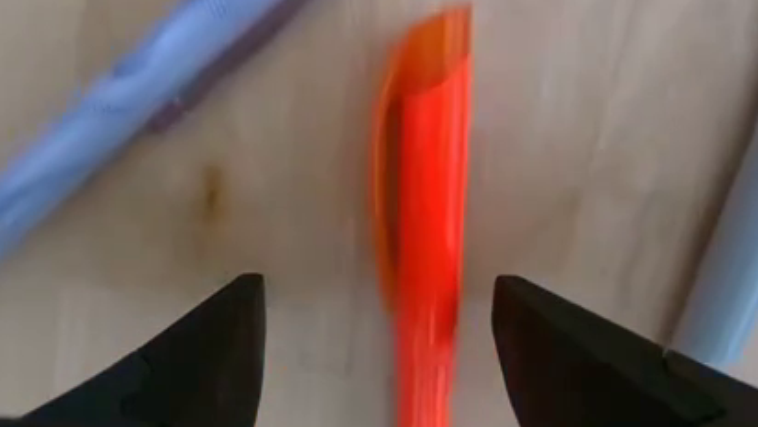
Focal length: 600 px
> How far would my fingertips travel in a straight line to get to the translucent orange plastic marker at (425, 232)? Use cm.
1.5
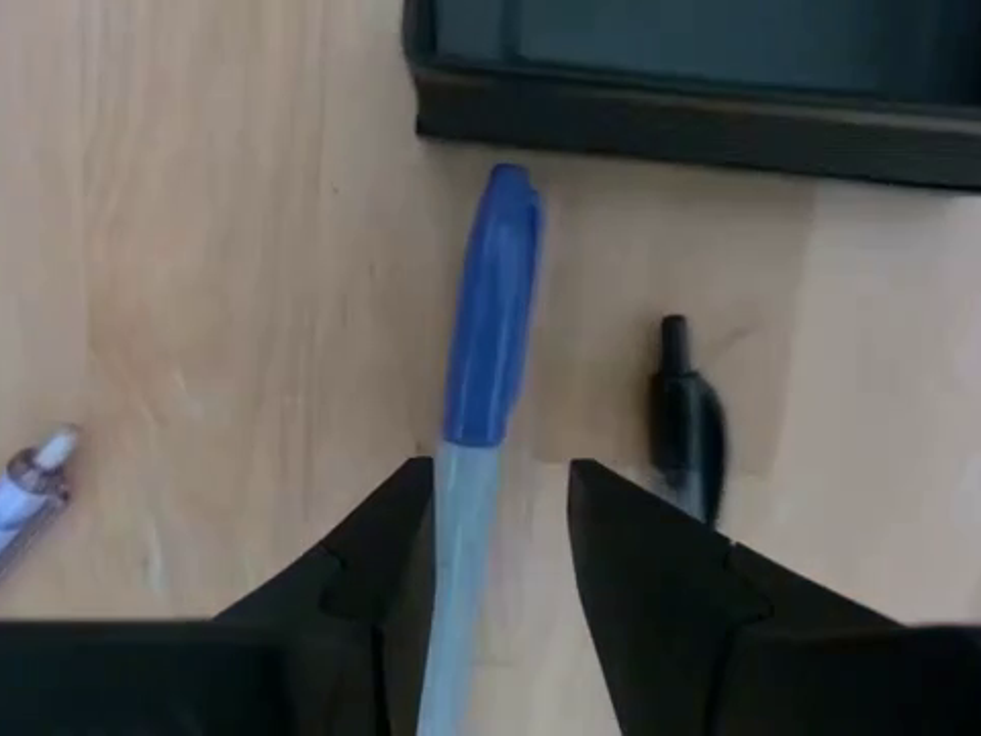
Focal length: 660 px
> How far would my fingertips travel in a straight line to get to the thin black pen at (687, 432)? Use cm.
4.5
